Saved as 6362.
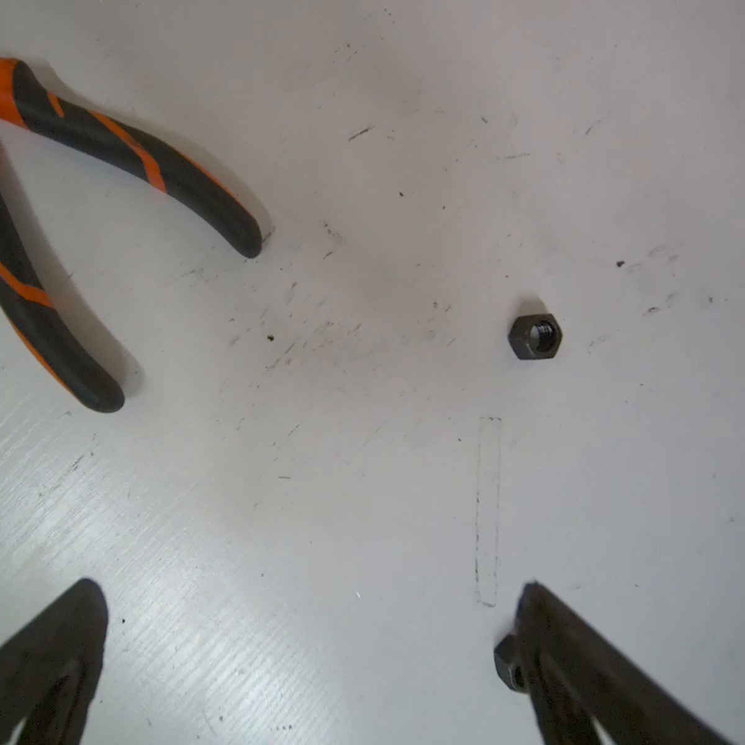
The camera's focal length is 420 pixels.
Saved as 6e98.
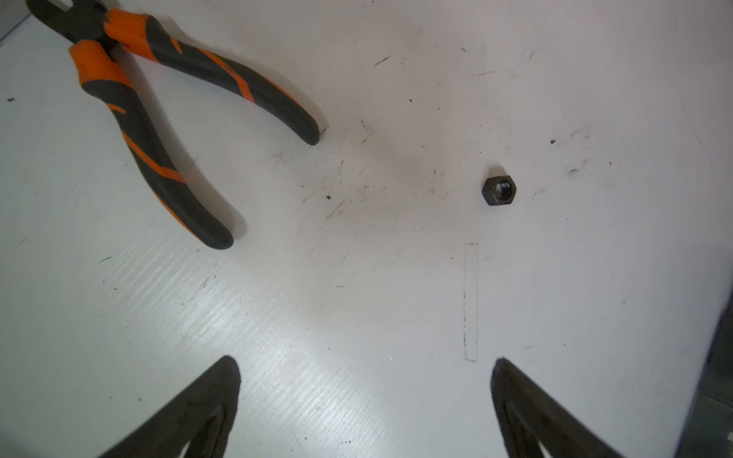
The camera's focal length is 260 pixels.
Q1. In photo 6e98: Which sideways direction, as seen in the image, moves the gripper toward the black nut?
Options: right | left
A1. right

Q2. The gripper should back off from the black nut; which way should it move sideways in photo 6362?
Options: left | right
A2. left

